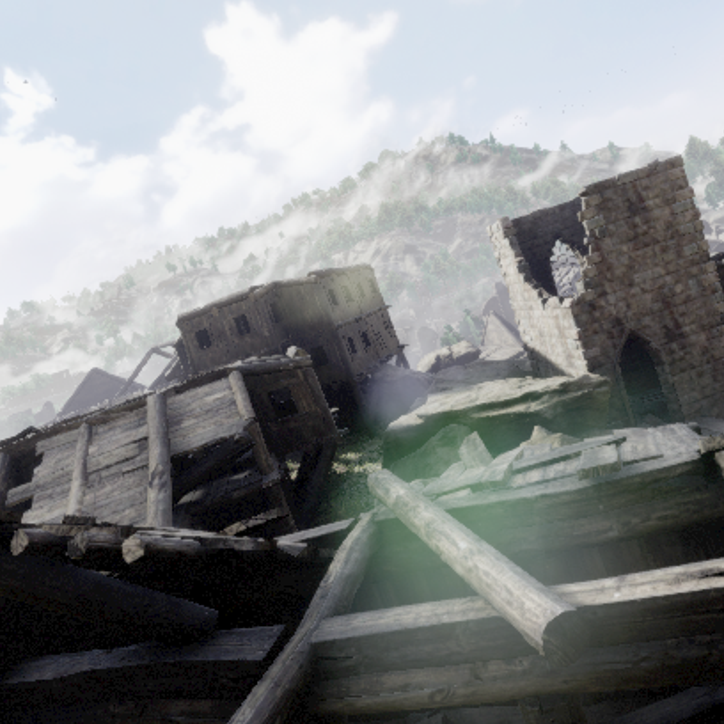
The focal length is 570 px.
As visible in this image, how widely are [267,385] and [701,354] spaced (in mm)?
16410

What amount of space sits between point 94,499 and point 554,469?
11.7 meters

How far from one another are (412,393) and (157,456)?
53.9 ft

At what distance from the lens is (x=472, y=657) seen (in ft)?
17.3

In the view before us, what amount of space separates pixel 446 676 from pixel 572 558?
2904 mm

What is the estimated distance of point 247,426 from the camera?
15.9 meters

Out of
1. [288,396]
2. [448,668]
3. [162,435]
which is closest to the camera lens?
[448,668]

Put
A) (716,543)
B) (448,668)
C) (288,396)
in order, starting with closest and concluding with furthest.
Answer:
(448,668), (716,543), (288,396)

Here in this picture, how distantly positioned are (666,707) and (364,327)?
1027 inches

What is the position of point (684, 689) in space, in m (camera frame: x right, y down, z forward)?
(4.10, 4.15, 7.35)

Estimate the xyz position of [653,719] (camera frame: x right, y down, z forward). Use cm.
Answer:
(355, 432, 704)

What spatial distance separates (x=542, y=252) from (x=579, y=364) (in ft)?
23.1

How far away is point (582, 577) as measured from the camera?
24.5ft

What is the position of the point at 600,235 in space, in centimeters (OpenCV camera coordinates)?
(890, -475, 2070)

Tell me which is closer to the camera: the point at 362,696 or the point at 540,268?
the point at 362,696

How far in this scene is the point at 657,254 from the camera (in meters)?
21.0

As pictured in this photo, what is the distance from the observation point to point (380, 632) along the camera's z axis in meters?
5.51

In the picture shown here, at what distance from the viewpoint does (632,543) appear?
715 centimetres

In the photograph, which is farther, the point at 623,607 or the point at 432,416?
the point at 432,416

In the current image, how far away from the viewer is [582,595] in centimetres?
498

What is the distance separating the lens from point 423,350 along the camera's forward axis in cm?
7962

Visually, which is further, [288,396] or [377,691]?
[288,396]

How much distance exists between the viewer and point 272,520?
598 cm
